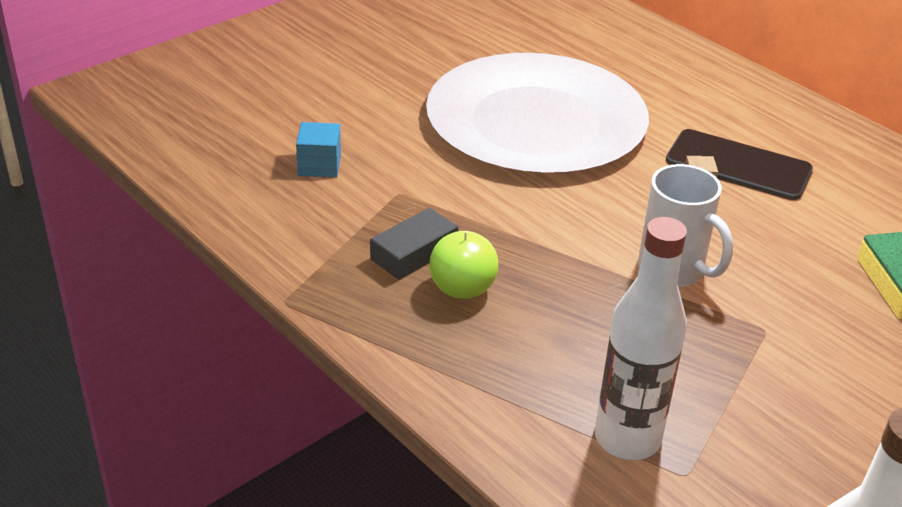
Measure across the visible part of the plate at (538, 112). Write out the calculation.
Actual size ≈ 26.7 cm
Opposite edges: (426, 103), (648, 121)
Apparent size = √((648 − 426)² + (121 − 103)²) = 223 px
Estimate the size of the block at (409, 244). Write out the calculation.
Actual size ≈ 8.9 cm
Opposite edges: (377, 263), (450, 221)
Apparent size = √((450 − 377)² + (263 − 221)²) = 84 px
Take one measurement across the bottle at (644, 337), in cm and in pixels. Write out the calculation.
Actual size ≈ 5.8 cm
Opposite edges: (610, 331), (682, 345)
Apparent size = √((682 − 610)² + (345 − 331)²) = 73 px
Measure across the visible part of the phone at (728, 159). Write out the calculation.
Actual size ≈ 15.8 cm
Opposite edges: (673, 144), (806, 182)
Apparent size = √((806 − 673)² + (182 − 144)²) = 138 px
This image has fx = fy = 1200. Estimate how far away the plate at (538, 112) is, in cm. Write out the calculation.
Distance from the camera = focal length × actual size ÷ apparent size = 1200 × 26.7 ÷ 223 = 143.7 cm
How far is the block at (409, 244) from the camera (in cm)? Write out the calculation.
Distance from the camera = focal length × actual size ÷ apparent size = 1200 × 8.9 ÷ 84 = 127.1 cm
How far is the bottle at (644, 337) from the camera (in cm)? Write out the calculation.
Distance from the camera = focal length × actual size ÷ apparent size = 1200 × 5.8 ÷ 73 = 95.3 cm
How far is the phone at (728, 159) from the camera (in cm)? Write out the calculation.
Distance from the camera = focal length × actual size ÷ apparent size = 1200 × 15.8 ÷ 138 = 137.4 cm
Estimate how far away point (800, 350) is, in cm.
115.6
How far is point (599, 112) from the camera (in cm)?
146.9
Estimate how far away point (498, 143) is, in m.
1.41
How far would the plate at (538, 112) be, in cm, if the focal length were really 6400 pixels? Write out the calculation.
Distance from the camera = focal length × actual size ÷ apparent size = 6400 × 26.7 ÷ 223 = 766.3 cm
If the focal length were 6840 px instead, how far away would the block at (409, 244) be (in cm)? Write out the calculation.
Distance from the camera = focal length × actual size ÷ apparent size = 6840 × 8.9 ÷ 84 = 724.7 cm
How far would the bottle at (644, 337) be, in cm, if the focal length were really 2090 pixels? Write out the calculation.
Distance from the camera = focal length × actual size ÷ apparent size = 2090 × 5.8 ÷ 73 = 166.1 cm
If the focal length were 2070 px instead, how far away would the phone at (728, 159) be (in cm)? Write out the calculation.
Distance from the camera = focal length × actual size ÷ apparent size = 2070 × 15.8 ÷ 138 = 237.0 cm
